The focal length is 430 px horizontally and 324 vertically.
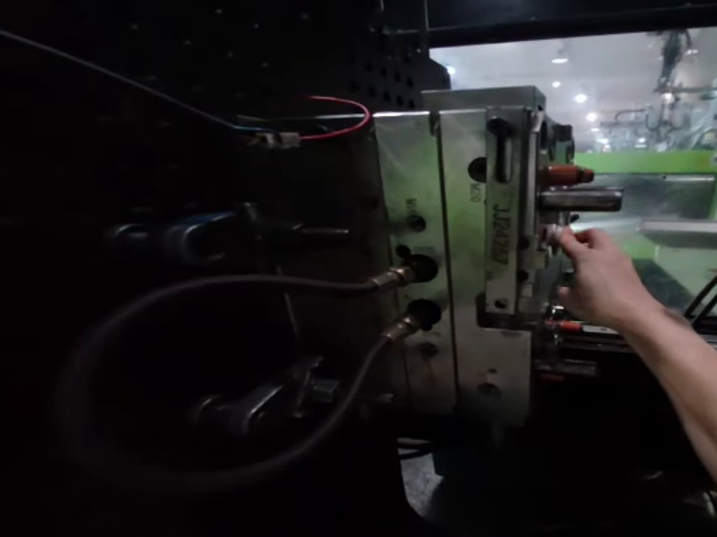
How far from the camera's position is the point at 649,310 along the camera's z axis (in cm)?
27.0

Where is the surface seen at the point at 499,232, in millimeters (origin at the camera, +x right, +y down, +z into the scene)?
(98, -35, 297)

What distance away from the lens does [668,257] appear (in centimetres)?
129.1

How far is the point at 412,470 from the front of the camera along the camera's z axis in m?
1.796

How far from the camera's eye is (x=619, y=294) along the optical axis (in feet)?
0.936

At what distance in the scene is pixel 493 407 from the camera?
0.378 m

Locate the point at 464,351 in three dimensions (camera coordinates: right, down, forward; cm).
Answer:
(9.0, 9.6, 36.7)

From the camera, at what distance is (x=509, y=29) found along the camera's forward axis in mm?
932

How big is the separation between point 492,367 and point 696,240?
3.387 ft

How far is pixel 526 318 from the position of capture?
348 millimetres

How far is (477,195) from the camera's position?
30.9 cm

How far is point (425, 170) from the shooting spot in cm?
32.6

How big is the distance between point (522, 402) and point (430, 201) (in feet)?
0.796

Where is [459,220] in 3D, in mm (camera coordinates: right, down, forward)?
(74, -49, 324)
